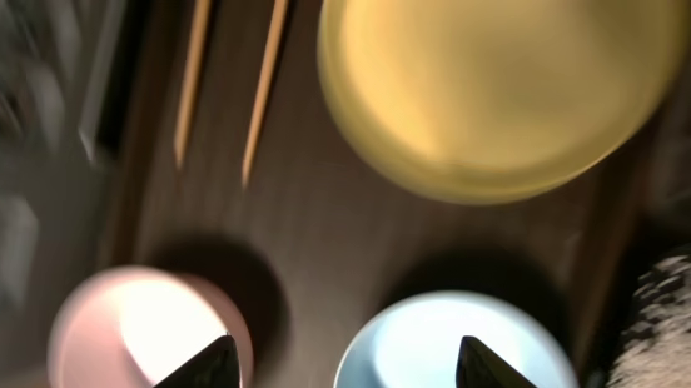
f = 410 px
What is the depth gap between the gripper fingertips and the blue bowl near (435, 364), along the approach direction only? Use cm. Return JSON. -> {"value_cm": 11.8}
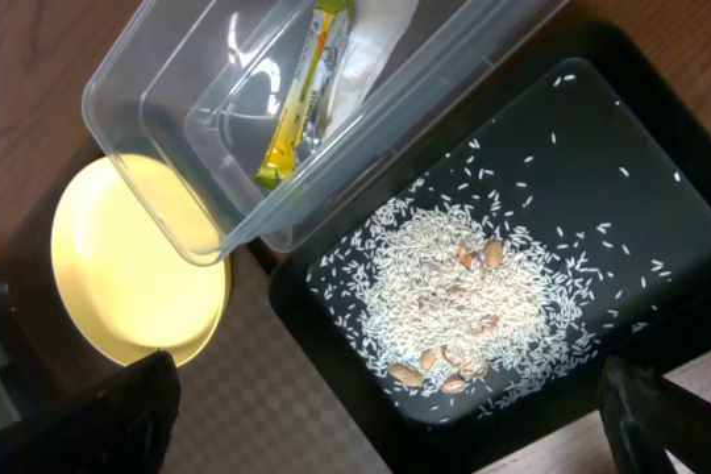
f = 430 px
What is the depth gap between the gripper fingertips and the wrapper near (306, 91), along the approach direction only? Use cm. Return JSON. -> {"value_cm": 21.6}
